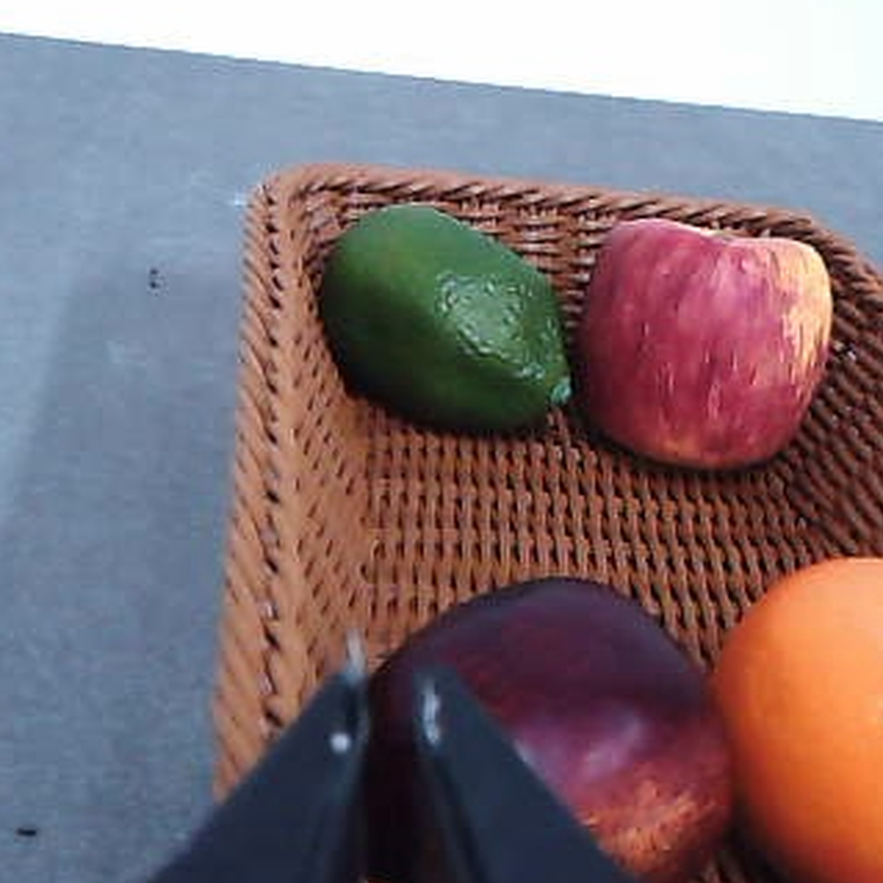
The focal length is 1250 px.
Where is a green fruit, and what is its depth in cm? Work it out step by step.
Location: (444, 330)
Edge pixels: (328, 266), (568, 386)
Size in the image = √((568 − 328)² + (386 − 266)²) = 268 px
Real size ≈ 7.8 cm
Depth = focal length × real size ÷ size in the image = 1250 × 7.8 ÷ 268 = 36.4 cm
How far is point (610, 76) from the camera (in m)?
0.729
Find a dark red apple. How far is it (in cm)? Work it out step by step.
Location: (704, 330)
Edge pixels: (581, 328), (824, 365)
Size in the image = √((824 − 581)² + (365 − 328)²) = 246 px
Real size ≈ 6.7 cm
Depth = focal length × real size ÷ size in the image = 1250 × 6.7 ÷ 246 = 34.0 cm
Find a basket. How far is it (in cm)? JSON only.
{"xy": [377, 519], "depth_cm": 33.7}
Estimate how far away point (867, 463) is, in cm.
35.0
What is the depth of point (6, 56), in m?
0.650
